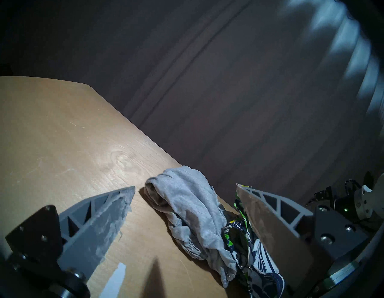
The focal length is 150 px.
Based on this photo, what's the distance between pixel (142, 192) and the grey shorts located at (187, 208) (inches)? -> 3.2 in.
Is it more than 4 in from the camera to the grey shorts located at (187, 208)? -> Yes.
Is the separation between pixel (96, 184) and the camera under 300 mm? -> Yes.
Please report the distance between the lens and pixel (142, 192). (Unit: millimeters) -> 239 mm.
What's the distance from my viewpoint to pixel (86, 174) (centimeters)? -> 18.5 cm.
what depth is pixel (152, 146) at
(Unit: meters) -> 0.413 m.
